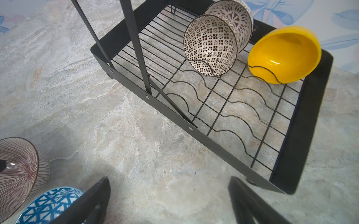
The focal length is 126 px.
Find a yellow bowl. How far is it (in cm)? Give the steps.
Position in the image: (285, 52)
Endpoints: (276, 29), (291, 82)
Size in the image = √((291 − 276)² + (82 − 29)²) = 55 px
Physical size ≈ 10.9 cm
Distance = focal length × physical size / size in the image = 126 × 10.9 / 55 = 25.0 cm
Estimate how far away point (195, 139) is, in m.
0.260
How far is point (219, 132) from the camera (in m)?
0.262
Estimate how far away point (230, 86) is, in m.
0.296
